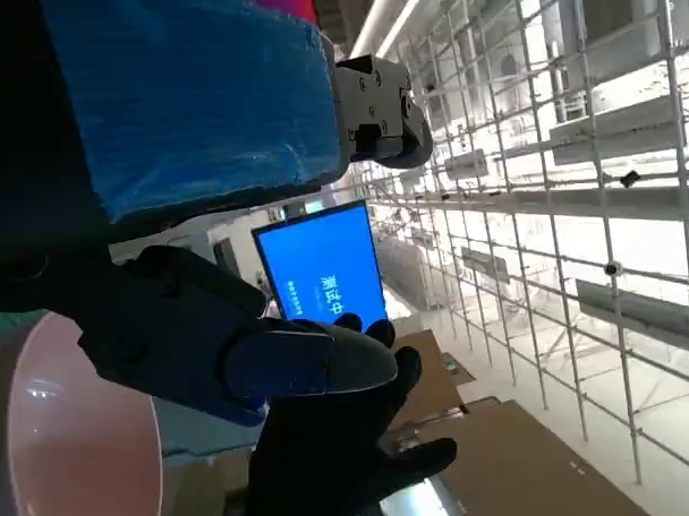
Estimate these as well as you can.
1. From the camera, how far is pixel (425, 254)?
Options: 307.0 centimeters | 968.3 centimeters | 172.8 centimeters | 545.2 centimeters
545.2 centimeters
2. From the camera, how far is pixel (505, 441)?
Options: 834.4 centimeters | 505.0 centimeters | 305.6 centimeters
305.6 centimeters
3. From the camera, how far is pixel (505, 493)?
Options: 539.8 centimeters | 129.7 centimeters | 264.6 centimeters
264.6 centimeters
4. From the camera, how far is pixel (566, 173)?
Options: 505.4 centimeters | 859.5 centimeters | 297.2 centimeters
297.2 centimeters
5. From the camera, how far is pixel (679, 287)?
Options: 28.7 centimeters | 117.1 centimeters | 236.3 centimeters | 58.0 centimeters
236.3 centimeters
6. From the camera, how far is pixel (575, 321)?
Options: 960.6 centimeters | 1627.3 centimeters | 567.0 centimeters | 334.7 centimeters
334.7 centimeters
